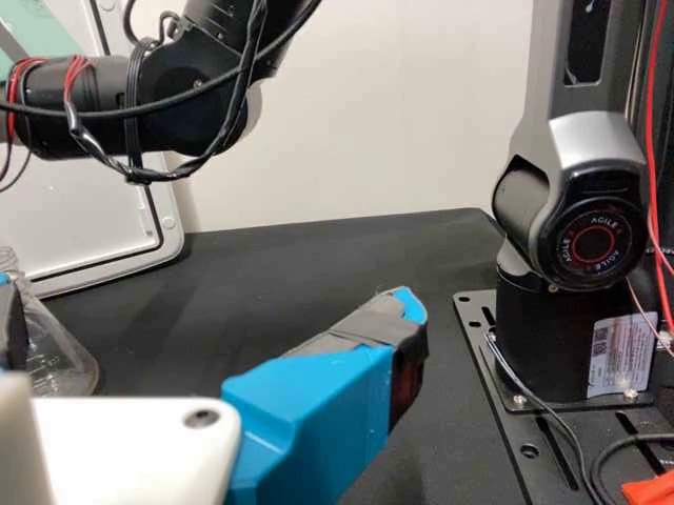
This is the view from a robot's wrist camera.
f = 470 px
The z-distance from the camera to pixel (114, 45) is 21.4 inches.
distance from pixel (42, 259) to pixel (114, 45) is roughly 10.6 inches
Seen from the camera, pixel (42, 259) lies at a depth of 23.1 inches.
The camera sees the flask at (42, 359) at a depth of 14.7 inches.
